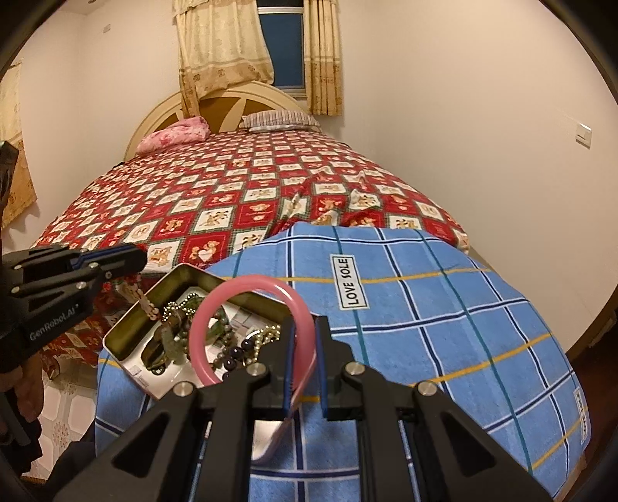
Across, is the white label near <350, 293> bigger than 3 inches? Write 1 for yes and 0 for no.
0
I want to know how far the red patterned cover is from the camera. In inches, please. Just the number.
20.8
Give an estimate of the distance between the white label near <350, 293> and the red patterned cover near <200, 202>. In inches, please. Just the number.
16.8
